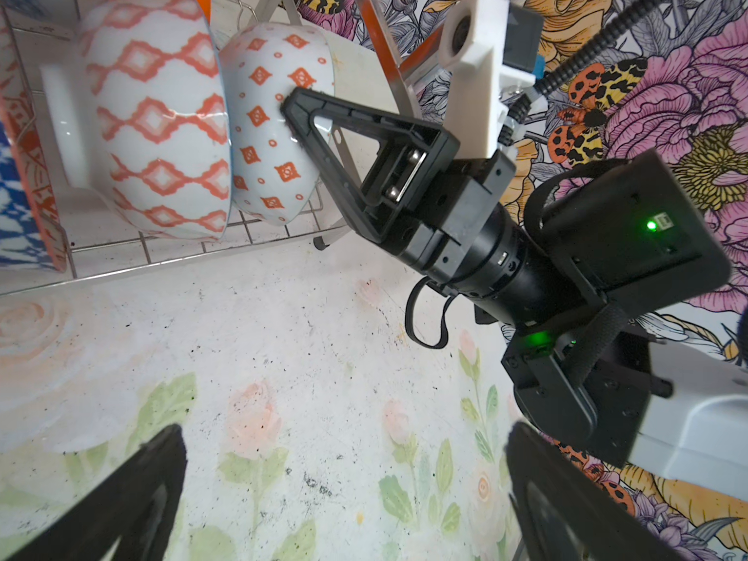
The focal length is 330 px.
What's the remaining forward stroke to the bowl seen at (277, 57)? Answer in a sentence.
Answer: To be level with the bowl seen at (277, 57), the gripper must still advance 12.9 cm.
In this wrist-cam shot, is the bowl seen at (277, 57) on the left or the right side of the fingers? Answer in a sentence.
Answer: The bowl seen at (277, 57) is positioned to the gripper's left.
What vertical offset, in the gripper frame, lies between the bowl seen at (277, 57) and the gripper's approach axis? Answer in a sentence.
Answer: To bring the jaws onto the bowl seen at (277, 57) vertically in the wrist view, the gripper should travel 9.8 cm up.
